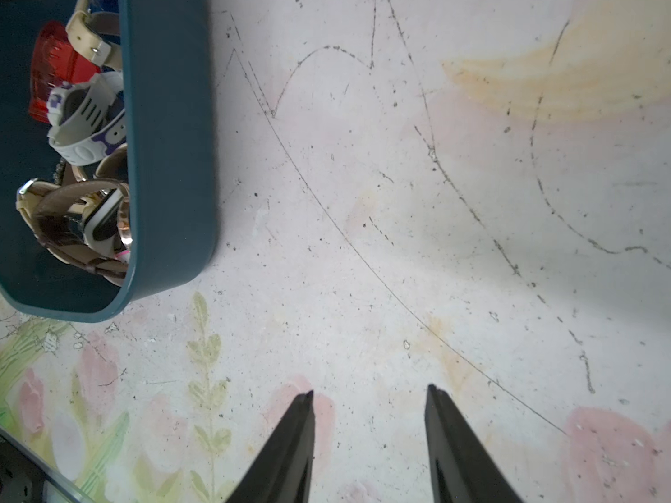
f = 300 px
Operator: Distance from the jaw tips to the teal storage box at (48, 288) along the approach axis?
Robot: The forward distance from the fingertips along the approach axis to the teal storage box at (48, 288) is 118 millimetres.
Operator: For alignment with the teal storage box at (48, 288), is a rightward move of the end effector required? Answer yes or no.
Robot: No.
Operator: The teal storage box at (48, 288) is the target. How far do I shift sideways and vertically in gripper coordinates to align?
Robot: To center the teal storage box at (48, 288) on the tool axis, the gripper moves 235 millimetres left and 43 millimetres down.
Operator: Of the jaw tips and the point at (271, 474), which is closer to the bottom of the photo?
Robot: The point at (271, 474) is closer to the bottom edge than the jaw tips.
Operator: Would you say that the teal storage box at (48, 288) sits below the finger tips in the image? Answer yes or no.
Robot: No.
